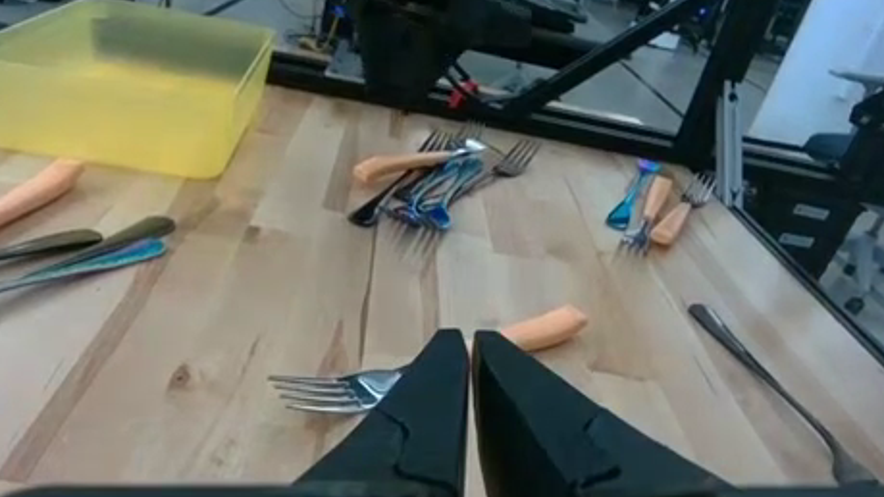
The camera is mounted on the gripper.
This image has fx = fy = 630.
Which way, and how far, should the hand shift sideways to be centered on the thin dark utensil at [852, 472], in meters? Right 0.223 meters
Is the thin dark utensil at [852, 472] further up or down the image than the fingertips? Down
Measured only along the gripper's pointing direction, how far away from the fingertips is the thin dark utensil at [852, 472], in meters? 0.172 meters
